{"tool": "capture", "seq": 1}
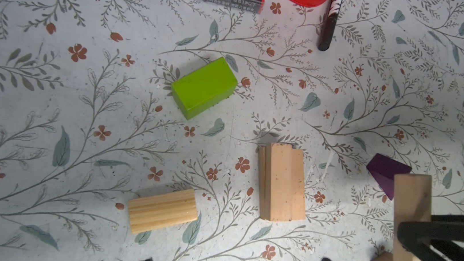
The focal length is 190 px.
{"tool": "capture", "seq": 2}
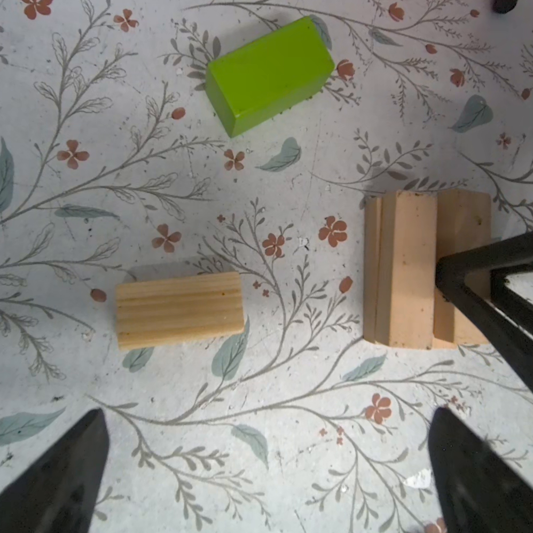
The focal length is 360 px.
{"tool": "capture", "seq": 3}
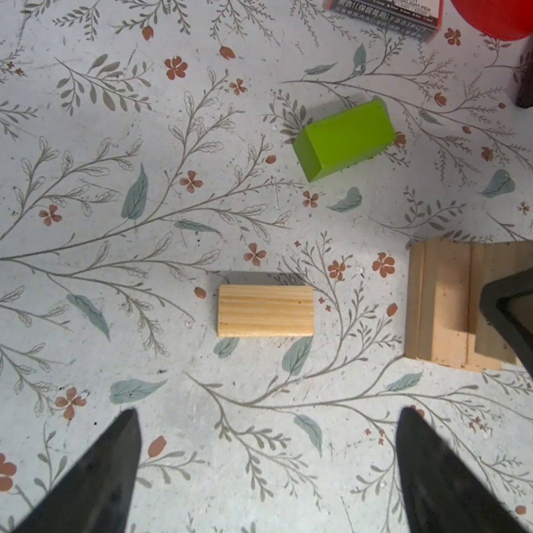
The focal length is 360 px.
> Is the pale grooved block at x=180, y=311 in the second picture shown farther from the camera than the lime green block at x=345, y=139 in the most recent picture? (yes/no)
No
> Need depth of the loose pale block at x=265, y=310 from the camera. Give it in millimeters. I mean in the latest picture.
221 millimetres
